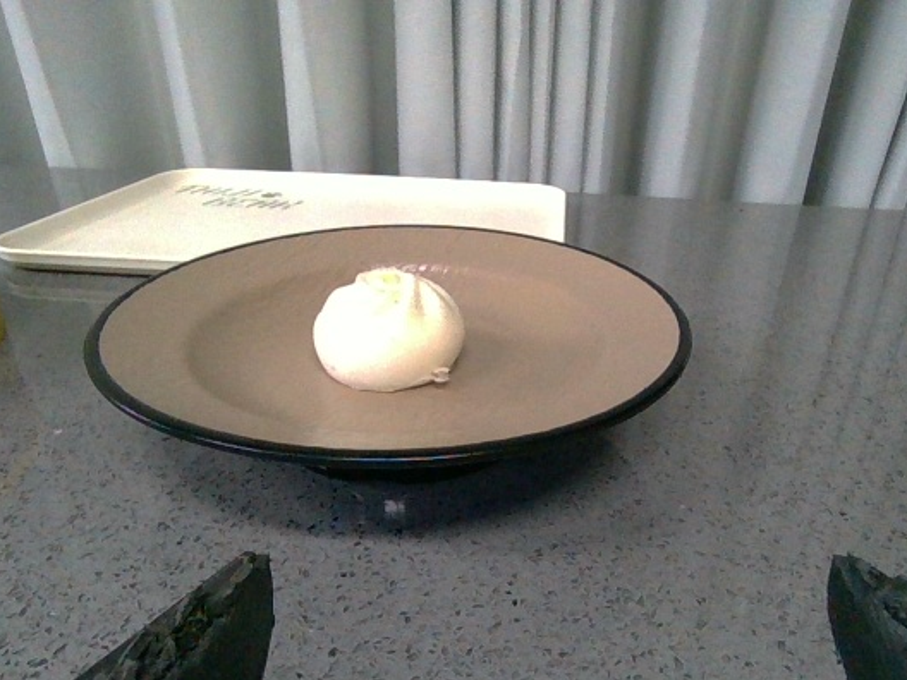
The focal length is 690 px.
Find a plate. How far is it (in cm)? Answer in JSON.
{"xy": [576, 342], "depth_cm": 28.7}
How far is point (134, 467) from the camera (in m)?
0.254
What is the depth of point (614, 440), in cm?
27.7
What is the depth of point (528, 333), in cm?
30.8
